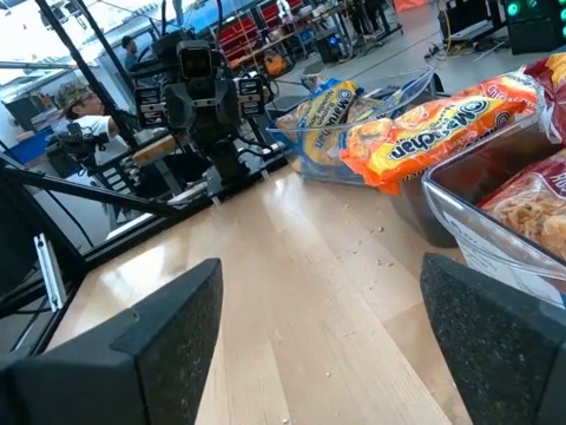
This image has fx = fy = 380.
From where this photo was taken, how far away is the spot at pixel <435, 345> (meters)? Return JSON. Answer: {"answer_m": 0.27}
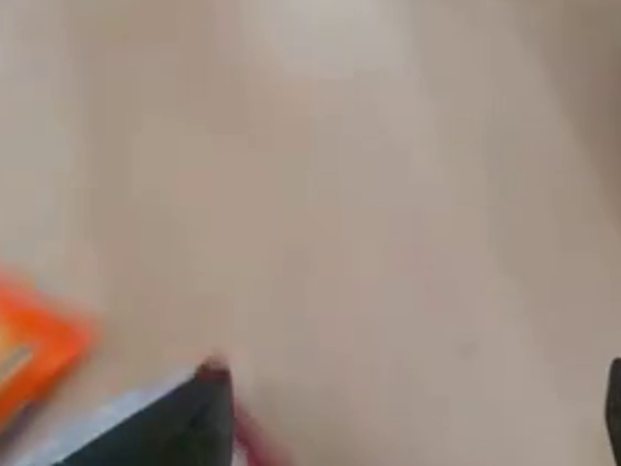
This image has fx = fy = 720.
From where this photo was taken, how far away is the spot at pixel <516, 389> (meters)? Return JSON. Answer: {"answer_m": 0.23}
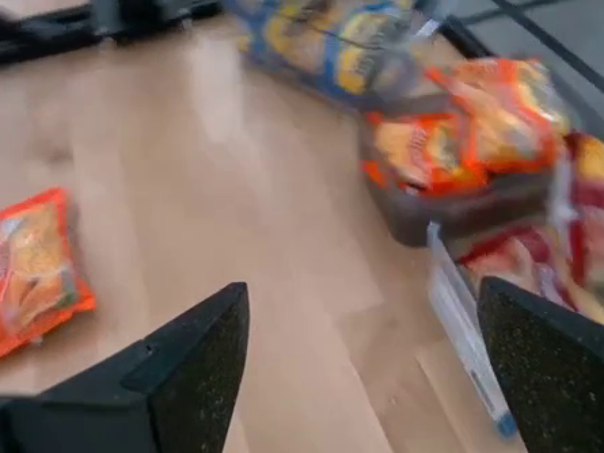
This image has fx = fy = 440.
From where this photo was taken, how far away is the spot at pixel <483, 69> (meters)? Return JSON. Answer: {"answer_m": 0.41}
